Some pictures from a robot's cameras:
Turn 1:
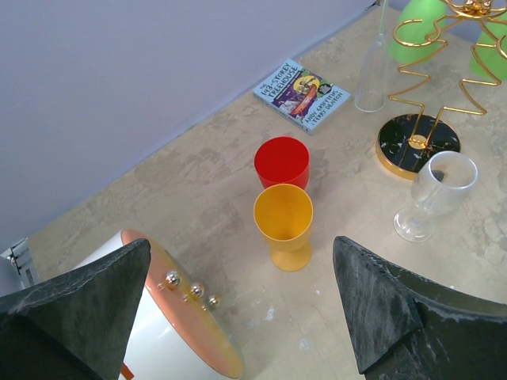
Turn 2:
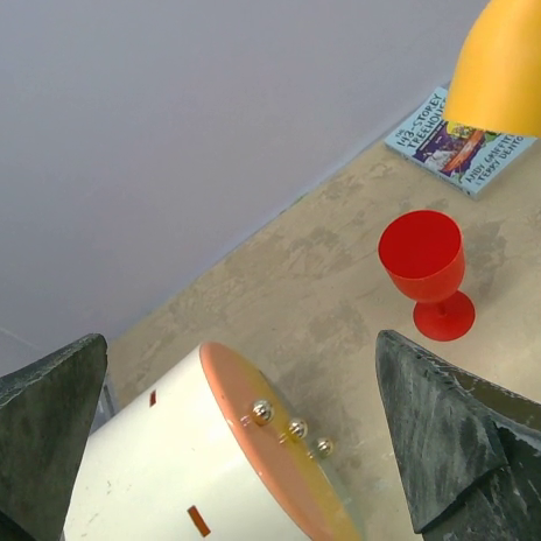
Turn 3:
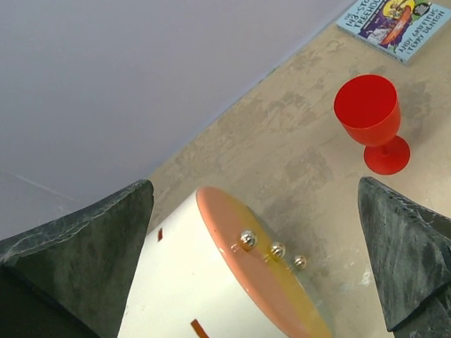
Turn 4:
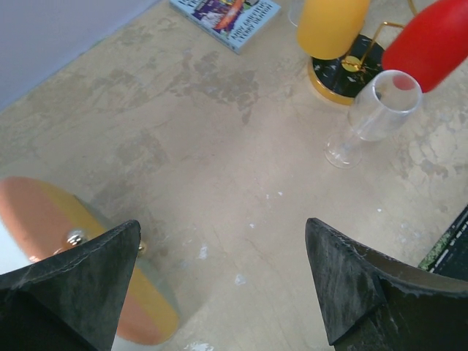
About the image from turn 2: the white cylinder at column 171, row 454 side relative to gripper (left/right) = left
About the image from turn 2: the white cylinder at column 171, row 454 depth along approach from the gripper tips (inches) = 1.8
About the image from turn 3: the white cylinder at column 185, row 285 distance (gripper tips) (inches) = 9.0
